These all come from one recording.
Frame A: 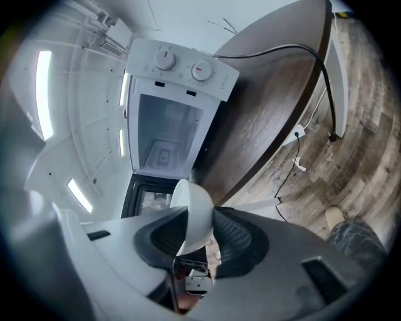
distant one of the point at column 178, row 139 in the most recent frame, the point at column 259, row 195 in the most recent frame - the point at column 259, row 195 in the most recent frame
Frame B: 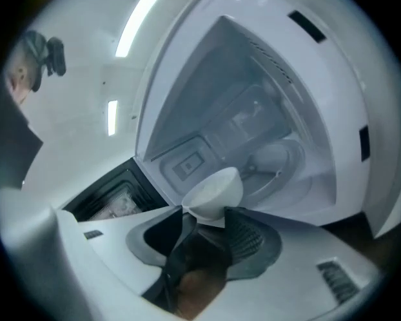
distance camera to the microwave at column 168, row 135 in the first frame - 54.1 centimeters
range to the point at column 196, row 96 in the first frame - 21.0 centimeters
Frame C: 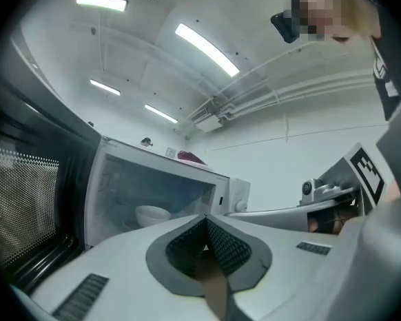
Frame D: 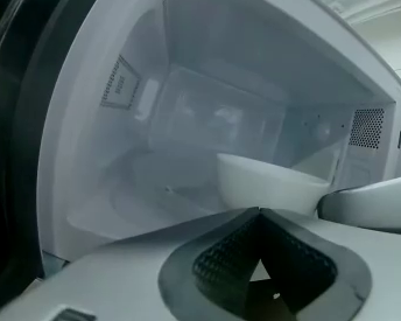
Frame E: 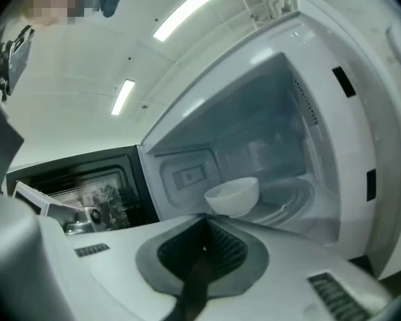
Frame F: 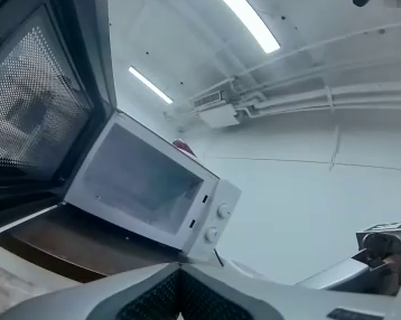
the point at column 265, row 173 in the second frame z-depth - 15.8 centimeters
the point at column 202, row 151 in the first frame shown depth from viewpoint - 34.2 centimeters
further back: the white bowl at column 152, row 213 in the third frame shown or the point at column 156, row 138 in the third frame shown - the point at column 156, row 138 in the third frame shown
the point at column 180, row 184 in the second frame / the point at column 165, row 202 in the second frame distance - 7.2 centimeters
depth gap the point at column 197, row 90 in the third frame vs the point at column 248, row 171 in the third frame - 44.1 centimeters
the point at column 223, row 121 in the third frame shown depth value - 302.9 centimeters
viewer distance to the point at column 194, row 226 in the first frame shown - 8.7 centimeters
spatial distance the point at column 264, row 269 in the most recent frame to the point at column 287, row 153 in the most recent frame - 161.0 centimeters
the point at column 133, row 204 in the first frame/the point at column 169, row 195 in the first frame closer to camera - the point at column 133, row 204 in the first frame
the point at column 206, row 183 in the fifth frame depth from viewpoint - 38.9 centimeters
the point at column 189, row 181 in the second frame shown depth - 31.2 centimeters
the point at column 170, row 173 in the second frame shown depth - 27.8 centimeters
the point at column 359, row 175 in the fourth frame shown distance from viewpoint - 16.8 centimeters
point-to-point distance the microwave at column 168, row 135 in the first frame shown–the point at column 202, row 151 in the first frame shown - 30.4 centimeters
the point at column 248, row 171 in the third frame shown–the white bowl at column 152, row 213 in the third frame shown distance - 213.0 centimeters
